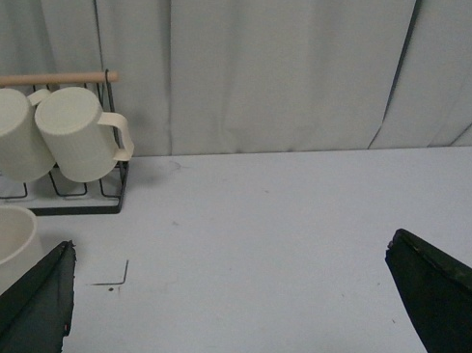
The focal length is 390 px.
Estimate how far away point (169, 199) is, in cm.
55.1
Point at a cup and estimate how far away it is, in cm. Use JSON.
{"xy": [73, 123], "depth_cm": 42.5}
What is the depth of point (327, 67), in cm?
55.8
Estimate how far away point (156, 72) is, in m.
0.551
